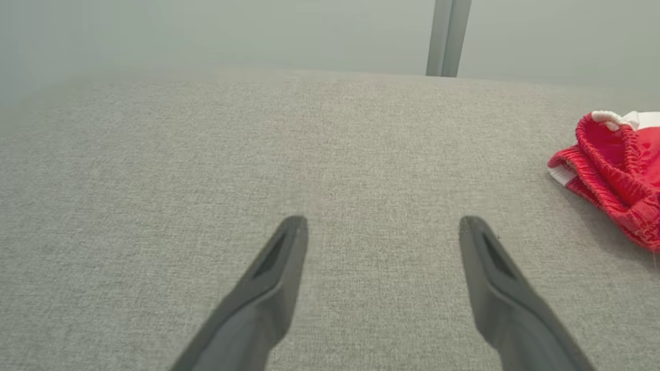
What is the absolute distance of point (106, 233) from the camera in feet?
0.795

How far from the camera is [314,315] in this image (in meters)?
0.194

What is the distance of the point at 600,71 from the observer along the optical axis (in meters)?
0.767

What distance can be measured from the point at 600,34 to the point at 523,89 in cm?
47.6

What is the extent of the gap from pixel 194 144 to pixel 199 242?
0.112m

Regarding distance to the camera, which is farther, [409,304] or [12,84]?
[12,84]

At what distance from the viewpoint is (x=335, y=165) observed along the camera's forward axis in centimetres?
29.0

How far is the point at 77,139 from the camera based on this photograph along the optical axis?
13.25 inches

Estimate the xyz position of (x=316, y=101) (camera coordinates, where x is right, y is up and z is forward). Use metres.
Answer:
(-0.012, 0.082, 0.385)

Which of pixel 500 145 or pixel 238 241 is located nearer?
pixel 238 241

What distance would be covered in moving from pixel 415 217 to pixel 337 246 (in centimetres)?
5.5

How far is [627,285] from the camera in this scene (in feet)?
0.647

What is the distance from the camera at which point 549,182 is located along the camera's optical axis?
269 millimetres

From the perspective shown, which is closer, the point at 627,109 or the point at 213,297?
the point at 213,297

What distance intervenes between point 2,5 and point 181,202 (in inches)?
31.85

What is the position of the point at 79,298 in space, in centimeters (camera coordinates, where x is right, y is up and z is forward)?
(-12.9, -5.9, 20.7)

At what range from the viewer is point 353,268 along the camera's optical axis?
215 mm

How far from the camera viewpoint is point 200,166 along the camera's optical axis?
0.961ft

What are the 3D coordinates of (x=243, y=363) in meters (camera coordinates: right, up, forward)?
(-0.015, -0.032, 0.069)

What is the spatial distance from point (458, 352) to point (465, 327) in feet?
0.047

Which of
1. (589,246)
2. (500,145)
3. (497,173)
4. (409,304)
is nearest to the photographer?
(409,304)

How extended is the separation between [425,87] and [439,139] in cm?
13.1

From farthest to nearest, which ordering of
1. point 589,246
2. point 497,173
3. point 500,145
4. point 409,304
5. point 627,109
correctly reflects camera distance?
point 627,109 → point 500,145 → point 497,173 → point 589,246 → point 409,304
